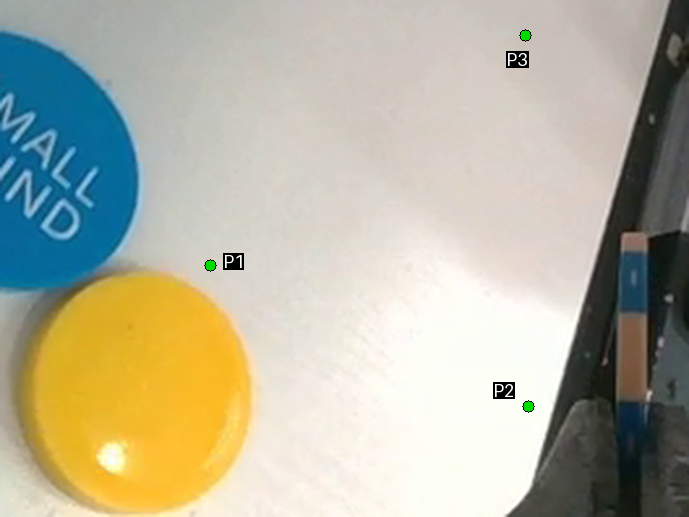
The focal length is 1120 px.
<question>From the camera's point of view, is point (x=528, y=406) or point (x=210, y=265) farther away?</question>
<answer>point (x=528, y=406)</answer>
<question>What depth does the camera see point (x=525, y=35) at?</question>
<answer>about 36.8 centimeters</answer>
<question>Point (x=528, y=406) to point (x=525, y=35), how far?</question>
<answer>about 12.2 centimeters</answer>
